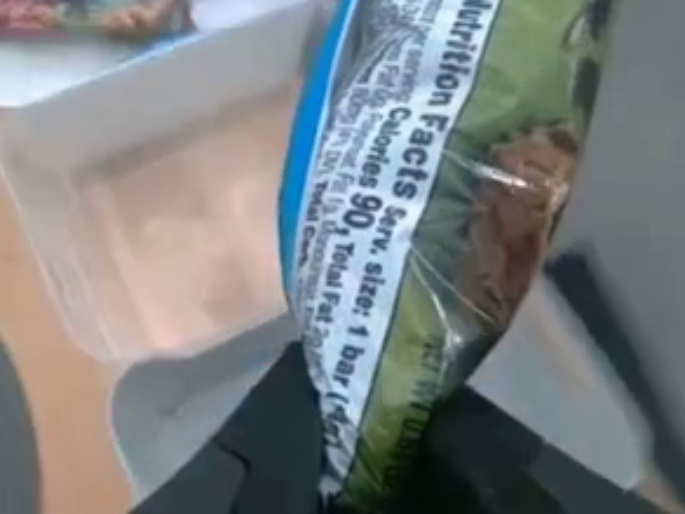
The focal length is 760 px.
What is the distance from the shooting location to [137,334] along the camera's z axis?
396mm

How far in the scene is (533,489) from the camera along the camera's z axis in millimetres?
67

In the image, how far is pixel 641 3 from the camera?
1.696 m

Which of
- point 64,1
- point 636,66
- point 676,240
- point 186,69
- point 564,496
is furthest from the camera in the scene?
point 636,66

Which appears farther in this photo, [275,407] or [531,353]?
[531,353]

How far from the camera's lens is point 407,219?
8.3 cm

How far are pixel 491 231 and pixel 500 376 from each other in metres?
0.317

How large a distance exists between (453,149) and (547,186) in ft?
0.037

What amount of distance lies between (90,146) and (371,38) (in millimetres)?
356

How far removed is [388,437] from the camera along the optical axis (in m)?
0.082

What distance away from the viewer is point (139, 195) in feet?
1.405

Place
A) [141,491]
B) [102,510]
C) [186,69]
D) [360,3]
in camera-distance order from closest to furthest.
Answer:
1. [360,3]
2. [141,491]
3. [102,510]
4. [186,69]

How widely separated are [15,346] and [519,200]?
36.3cm

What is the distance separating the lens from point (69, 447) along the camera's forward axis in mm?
370

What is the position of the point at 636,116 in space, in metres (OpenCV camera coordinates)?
(0.591, -0.285, 1.573)

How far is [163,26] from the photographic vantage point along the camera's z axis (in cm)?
44.2

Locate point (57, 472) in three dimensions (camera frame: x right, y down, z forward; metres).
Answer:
(-0.142, 0.107, 0.364)

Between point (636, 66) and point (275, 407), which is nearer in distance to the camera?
point (275, 407)

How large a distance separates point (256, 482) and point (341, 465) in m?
0.018

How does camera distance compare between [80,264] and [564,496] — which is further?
[80,264]

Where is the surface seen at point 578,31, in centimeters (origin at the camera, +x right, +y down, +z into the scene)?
(2.6, -2.5, 8.5)

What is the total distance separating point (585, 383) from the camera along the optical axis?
0.337 m

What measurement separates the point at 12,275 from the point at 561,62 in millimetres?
379
